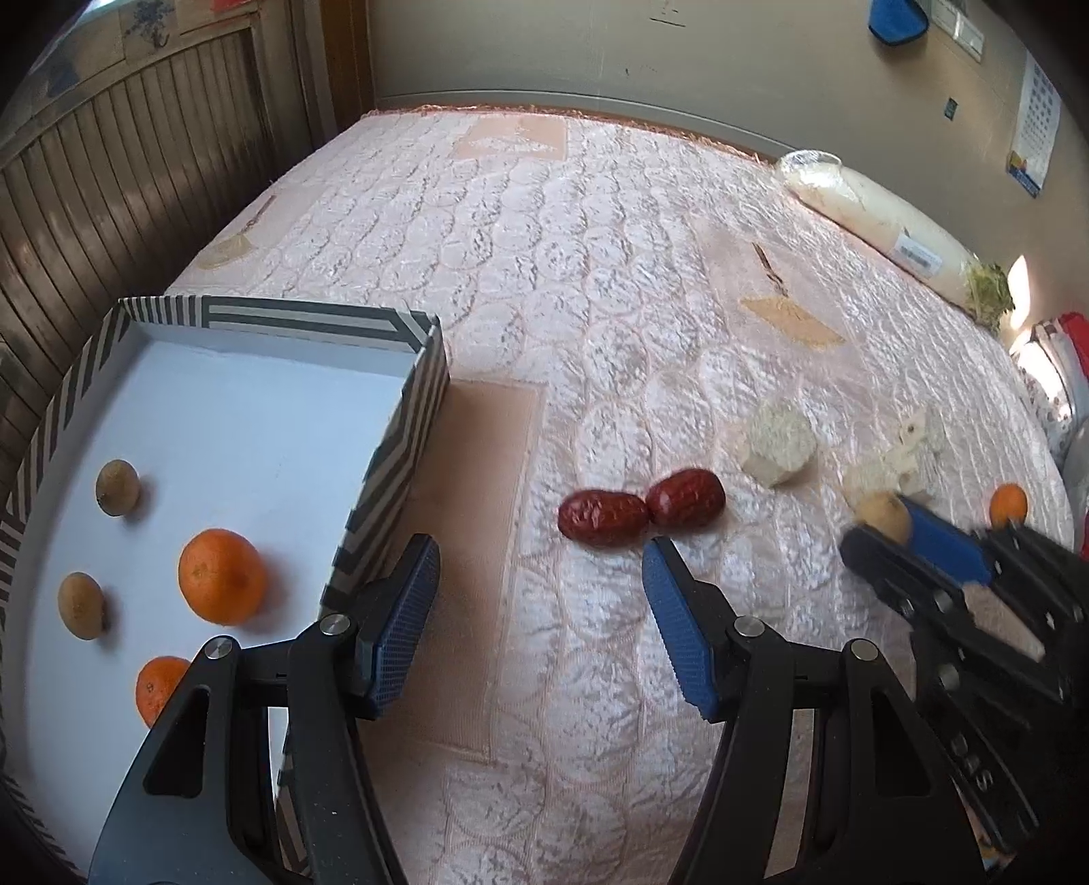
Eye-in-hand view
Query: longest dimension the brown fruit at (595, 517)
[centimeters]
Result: I'd guess 2.9 centimetres.
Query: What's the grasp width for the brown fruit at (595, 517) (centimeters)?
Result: I'd estimate 1.8 centimetres.
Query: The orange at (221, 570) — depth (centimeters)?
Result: 9.5 centimetres from the camera.
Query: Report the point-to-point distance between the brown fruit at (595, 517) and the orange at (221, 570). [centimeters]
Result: It's about 11.8 centimetres.
